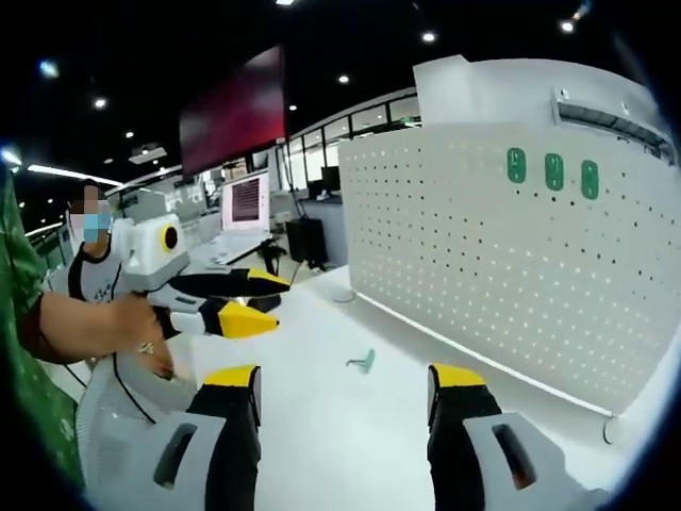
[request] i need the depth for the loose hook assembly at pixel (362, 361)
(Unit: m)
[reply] 0.364
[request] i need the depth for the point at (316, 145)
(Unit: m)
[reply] 4.824
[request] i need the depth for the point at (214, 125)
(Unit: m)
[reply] 0.602
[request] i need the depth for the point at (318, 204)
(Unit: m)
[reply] 2.627
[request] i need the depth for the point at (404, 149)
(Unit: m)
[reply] 0.326
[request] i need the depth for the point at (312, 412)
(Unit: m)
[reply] 0.272
